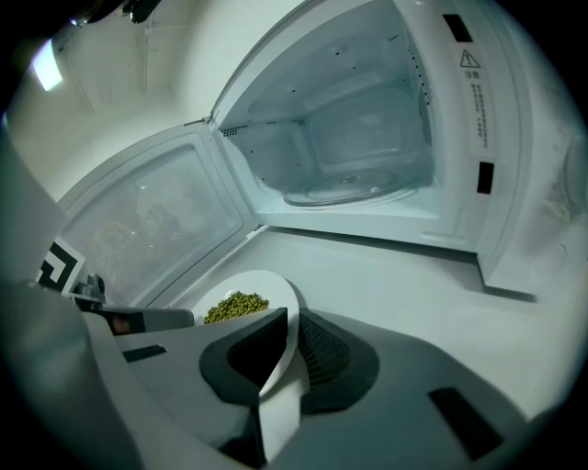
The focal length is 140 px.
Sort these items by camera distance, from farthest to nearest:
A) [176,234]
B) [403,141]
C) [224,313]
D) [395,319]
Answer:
[403,141] → [176,234] → [224,313] → [395,319]

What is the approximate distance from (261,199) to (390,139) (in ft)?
1.091

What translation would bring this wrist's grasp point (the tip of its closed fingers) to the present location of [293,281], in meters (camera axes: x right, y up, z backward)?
(0.006, 0.002, -0.050)

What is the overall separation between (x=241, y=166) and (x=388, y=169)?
0.297 metres

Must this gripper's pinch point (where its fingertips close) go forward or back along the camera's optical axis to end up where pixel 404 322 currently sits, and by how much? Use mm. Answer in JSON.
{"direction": "back", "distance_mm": 28}

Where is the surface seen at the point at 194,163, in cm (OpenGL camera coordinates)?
(-17.1, 12.7, -19.2)

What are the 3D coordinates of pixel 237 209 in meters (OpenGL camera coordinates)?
(-0.111, 0.055, -0.259)

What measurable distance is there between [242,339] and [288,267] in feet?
0.404

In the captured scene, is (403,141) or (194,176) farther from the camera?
(403,141)

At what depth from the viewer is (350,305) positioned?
0.359 ft

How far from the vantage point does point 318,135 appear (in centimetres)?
34.9

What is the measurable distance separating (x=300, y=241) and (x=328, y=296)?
0.109 meters

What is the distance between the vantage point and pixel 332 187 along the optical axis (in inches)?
9.74

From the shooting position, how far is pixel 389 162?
0.270 m

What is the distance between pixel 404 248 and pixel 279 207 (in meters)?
0.203

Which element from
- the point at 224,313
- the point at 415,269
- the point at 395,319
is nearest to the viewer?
the point at 395,319

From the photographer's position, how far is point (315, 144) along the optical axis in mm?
370

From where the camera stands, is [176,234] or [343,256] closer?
[343,256]

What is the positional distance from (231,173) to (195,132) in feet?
0.326

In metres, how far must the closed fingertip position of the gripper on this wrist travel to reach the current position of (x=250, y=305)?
0.054

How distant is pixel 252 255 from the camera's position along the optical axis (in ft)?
0.774

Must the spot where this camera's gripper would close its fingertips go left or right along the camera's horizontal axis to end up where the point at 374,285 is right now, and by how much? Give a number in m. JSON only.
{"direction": "right", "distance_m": 0.081}

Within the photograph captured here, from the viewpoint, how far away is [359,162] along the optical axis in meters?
0.328

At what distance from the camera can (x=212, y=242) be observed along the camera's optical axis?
0.766 ft

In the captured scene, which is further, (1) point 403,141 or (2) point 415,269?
(1) point 403,141

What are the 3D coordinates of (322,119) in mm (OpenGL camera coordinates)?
(79, 323, -310)

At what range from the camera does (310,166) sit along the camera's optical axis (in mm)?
391
